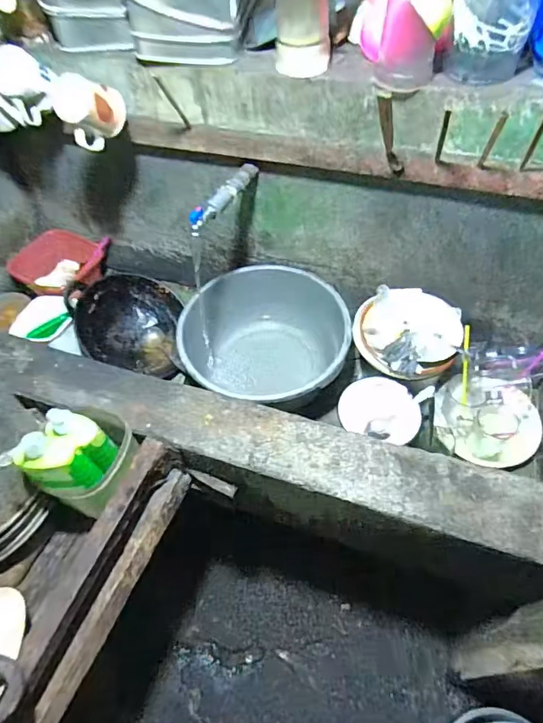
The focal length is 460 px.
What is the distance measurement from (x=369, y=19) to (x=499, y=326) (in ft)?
2.280

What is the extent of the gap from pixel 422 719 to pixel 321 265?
1.243 metres

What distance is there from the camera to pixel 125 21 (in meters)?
0.830

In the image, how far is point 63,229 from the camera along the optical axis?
52.73 inches

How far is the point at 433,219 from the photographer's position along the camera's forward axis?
912 millimetres

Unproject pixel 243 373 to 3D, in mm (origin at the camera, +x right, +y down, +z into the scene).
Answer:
(-71, 30, 1174)

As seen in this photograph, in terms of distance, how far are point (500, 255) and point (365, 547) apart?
96.6 centimetres

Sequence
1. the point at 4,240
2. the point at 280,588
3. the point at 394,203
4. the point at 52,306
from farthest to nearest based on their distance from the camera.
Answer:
the point at 280,588
the point at 4,240
the point at 52,306
the point at 394,203

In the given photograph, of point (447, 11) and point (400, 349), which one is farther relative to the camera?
point (400, 349)

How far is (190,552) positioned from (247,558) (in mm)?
183

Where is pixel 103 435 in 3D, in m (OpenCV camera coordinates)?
(-0.291, 0.128, 0.788)

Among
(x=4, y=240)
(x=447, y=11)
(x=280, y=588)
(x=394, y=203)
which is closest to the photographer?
(x=447, y=11)

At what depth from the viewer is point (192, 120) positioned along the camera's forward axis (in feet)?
3.015

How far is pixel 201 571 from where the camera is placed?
1450 mm

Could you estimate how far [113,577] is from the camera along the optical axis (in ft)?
2.540

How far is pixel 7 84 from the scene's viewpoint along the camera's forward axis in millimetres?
871

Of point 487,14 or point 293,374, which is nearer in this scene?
point 487,14

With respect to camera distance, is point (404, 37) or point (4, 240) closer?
point (404, 37)

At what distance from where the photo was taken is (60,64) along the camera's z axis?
90.0cm

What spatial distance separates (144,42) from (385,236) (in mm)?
596

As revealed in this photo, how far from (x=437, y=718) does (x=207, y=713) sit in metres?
0.624

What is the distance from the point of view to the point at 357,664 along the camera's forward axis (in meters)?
1.309

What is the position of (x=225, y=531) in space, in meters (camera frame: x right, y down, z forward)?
(-0.150, 0.552, 1.483)
